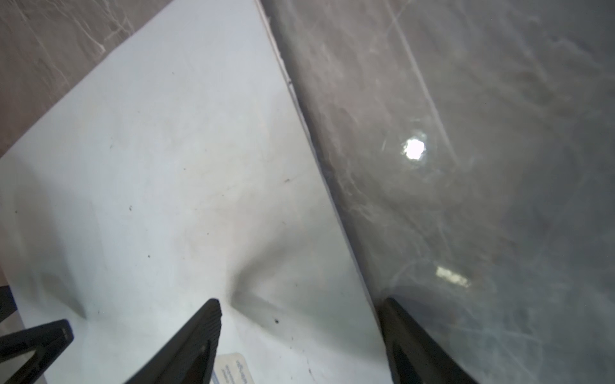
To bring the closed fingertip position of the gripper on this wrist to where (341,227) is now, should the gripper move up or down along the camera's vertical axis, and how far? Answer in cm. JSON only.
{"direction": "up", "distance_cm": 3.4}

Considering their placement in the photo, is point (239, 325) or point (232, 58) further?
point (239, 325)

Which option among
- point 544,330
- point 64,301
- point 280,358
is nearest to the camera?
point 544,330

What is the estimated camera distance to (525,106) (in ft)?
0.245

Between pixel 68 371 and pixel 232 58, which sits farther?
pixel 68 371

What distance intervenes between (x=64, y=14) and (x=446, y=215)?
220mm

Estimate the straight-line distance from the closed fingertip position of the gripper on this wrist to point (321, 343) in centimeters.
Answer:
2.7

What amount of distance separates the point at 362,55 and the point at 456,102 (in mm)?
39

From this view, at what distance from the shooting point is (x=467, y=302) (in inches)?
3.52

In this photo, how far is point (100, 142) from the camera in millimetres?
119

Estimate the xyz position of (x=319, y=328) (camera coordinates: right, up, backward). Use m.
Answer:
(0.009, -0.065, -0.107)

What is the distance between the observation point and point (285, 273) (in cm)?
10.6

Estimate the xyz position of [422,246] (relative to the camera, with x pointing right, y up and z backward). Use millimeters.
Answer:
(51, -23, -91)

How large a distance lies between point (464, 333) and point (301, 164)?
0.097 meters

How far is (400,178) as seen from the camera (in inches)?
3.49

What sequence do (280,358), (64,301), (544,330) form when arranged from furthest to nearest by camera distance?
1. (64,301)
2. (280,358)
3. (544,330)

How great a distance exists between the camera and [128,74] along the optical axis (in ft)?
0.357

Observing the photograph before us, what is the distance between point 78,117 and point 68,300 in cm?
11.8

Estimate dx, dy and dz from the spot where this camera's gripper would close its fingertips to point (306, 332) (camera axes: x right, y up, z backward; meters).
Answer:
(0.002, -0.017, -0.014)

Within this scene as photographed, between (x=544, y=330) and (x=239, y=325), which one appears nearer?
(x=544, y=330)

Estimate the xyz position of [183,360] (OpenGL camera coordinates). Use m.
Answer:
(-0.037, -0.050, -0.067)

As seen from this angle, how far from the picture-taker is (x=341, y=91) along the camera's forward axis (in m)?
0.089

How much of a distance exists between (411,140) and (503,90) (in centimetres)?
3.2

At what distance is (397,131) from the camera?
8.6 centimetres

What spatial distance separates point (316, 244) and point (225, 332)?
73mm

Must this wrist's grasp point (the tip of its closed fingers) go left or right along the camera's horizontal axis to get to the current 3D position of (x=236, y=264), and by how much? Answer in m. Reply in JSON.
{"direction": "left", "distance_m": 0.034}

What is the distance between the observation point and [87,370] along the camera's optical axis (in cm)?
15.4
